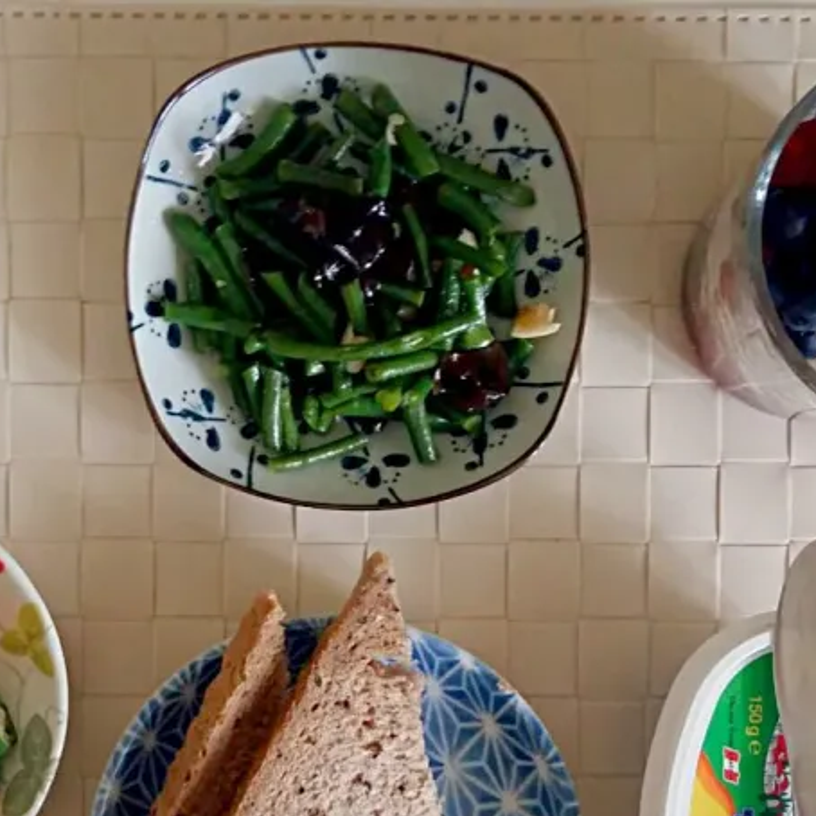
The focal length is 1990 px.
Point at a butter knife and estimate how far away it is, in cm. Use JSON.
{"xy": [813, 807], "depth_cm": 53.1}
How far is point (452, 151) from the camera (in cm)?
54.9
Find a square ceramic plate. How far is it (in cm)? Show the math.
Location: (450, 124)
Edges: (216, 480), (486, 67)
Size in pixels = sqrt((486 - 216)**2 + (480 - 67)**2) = 493 px
True size ~ 13.5 cm
Distance = focal length * true size / size in pixels = 1990 * 13.5 / 493 = 54.5 cm
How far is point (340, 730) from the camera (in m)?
0.539
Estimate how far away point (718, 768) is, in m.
0.550
